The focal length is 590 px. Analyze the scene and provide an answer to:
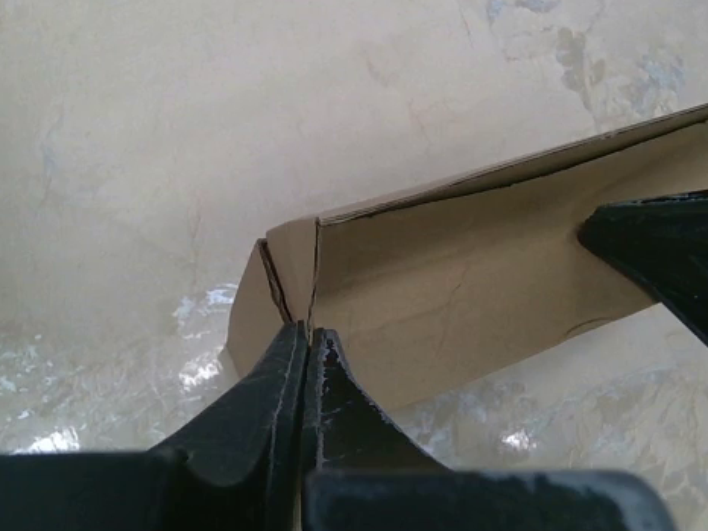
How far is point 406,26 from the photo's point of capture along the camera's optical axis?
0.43 m

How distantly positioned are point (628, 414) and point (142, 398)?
11.98 inches

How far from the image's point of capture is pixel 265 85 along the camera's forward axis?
390 mm

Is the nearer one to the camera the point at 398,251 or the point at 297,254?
the point at 297,254

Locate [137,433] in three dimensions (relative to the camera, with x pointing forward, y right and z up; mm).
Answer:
(318, -116, -90)

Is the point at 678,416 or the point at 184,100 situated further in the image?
the point at 678,416

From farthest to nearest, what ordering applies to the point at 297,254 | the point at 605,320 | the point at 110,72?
the point at 110,72 → the point at 605,320 → the point at 297,254

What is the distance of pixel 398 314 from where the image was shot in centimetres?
18.2

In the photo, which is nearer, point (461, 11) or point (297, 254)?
point (297, 254)

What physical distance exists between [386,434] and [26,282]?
30.4 cm

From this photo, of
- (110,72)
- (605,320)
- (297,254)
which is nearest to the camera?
(297,254)

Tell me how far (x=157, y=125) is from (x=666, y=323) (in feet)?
1.21

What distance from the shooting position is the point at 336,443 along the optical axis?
0.08 metres

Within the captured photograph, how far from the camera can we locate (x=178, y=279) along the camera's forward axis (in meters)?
0.34

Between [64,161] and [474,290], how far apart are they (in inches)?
10.62

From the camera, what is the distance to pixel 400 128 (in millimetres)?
407

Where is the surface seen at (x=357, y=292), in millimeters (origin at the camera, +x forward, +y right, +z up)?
(181, 1, -8)

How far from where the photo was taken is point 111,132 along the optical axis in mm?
357

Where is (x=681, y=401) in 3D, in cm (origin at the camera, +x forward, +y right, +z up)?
(40.5, 22.1, -9.2)

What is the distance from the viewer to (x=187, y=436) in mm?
82

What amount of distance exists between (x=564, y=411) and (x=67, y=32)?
399 millimetres

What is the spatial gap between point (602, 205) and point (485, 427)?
20.2 centimetres

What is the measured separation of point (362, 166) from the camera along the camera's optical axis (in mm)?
392
